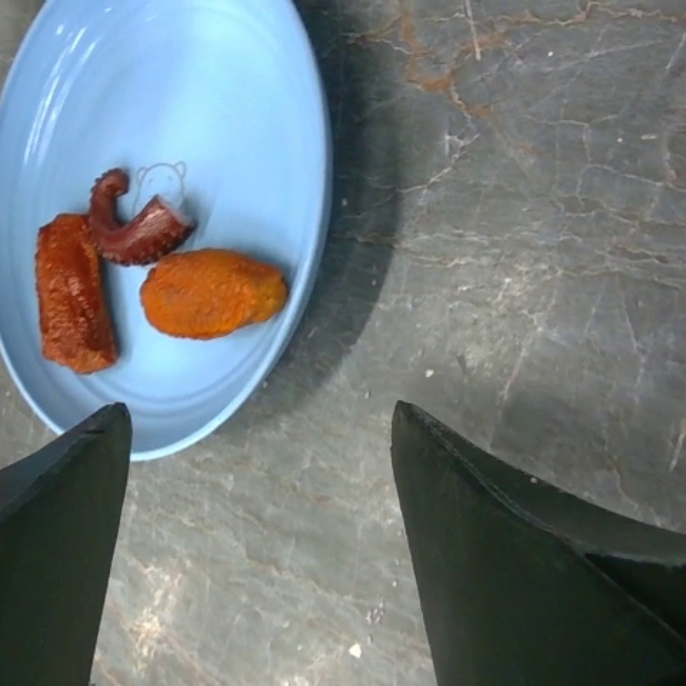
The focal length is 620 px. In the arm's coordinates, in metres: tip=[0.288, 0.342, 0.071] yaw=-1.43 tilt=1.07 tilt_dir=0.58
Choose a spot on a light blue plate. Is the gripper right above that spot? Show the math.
Light blue plate: at (165, 89)
Spot straight below the gripper: (379, 403)
Error right in the picture ≈ -0.091 m
Error up in the picture ≈ 0.124 m
Picture right, in the arm's axes = (cos(yaw), sin(yaw)) = (cos(-1.43), sin(-1.43)) = (0.140, -0.990)
Picture up, in the arm's axes = (-sin(yaw), cos(yaw)) = (0.990, 0.140)
Move = error right · picture right + error up · picture up = -0.091 · (0.140, -0.990) + 0.124 · (0.990, 0.140) = (0.110, 0.107) m
Target = tip + move = (0.288, 0.342) + (0.110, 0.107) = (0.398, 0.449) m
Distance to move = √(0.110² + 0.107²) = 0.153 m
Lined up (within 0.02 m)? 0.153 ≥ 0.02, so no
